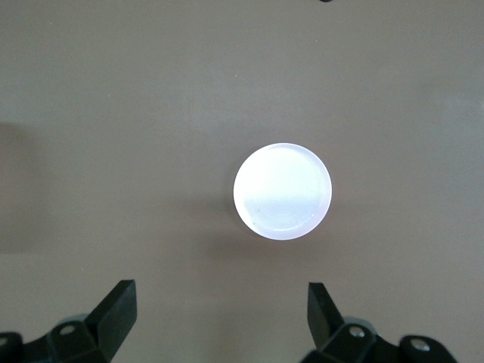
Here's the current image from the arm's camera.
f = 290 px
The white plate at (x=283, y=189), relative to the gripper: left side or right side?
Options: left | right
right
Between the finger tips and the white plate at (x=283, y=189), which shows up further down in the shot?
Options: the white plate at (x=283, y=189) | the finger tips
the finger tips
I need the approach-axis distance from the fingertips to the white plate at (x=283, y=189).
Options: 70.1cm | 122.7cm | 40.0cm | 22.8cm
40.0cm
